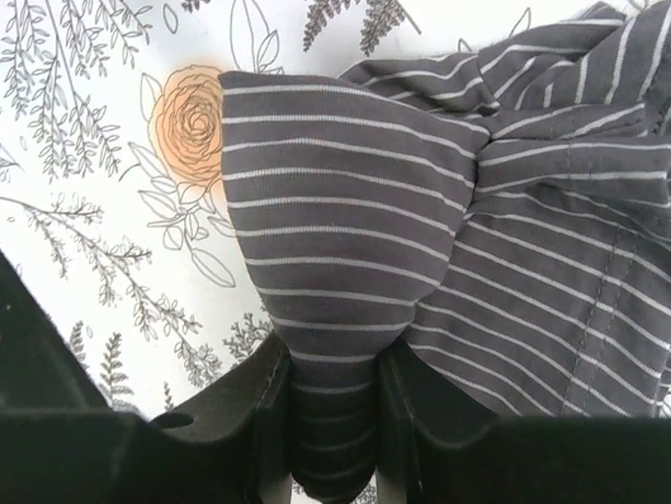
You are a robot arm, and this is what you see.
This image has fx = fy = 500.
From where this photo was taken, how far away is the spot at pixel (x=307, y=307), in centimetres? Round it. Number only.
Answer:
11
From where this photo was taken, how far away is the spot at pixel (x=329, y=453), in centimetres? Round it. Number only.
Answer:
11
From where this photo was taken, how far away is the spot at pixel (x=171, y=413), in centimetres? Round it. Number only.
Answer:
8
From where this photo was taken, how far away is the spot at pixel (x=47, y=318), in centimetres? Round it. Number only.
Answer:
21
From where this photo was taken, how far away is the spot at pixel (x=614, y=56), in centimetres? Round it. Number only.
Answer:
11
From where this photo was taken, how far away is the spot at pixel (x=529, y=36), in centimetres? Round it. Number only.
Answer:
12
